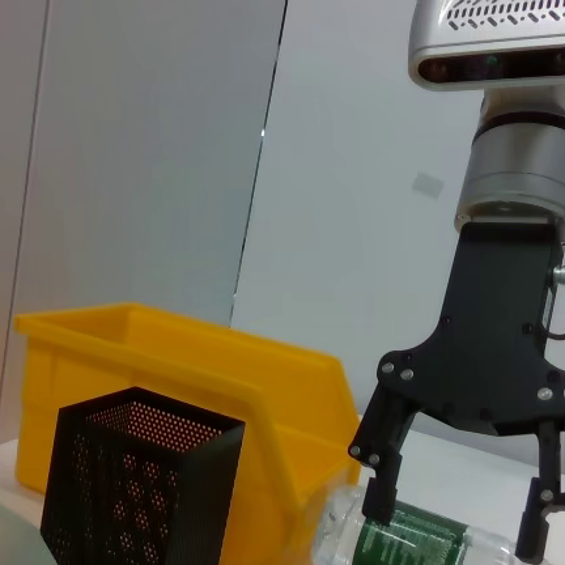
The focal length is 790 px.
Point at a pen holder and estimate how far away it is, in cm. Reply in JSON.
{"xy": [143, 470], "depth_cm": 36.6}
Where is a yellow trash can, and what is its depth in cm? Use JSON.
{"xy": [288, 391], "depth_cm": 58.5}
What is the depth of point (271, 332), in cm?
96.5
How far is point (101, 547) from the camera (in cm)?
37.9
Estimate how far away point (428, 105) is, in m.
0.87
